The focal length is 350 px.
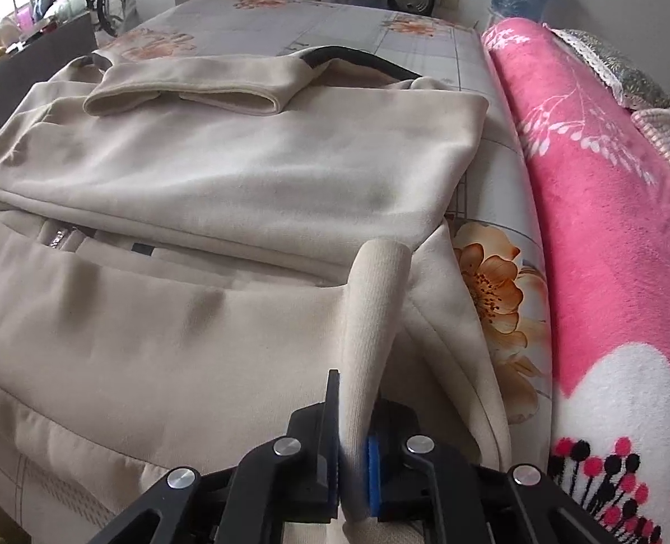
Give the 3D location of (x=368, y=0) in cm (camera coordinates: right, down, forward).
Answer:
(15.7, -143.2, 139.1)

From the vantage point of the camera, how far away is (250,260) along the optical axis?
0.166 metres

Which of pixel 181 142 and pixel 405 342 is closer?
pixel 405 342

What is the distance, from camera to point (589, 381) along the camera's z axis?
138 millimetres

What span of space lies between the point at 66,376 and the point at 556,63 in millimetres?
627

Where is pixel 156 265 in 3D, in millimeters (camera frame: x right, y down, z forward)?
(-93, -4, 162)

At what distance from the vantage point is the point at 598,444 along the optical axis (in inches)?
4.55

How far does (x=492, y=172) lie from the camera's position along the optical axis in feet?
0.718

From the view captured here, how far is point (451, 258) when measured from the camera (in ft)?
0.515

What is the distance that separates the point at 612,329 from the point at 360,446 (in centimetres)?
16.3

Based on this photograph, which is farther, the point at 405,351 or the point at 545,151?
the point at 545,151

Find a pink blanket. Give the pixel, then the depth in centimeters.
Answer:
(628, 273), 16.2 centimeters

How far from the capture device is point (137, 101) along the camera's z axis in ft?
0.771

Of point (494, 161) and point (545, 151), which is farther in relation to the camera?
point (545, 151)

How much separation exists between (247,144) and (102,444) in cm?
18.9

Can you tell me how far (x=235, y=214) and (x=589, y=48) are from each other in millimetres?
712

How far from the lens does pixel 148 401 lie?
0.127m

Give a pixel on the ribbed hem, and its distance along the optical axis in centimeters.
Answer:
(373,312), 10.0 centimeters

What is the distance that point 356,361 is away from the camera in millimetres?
95
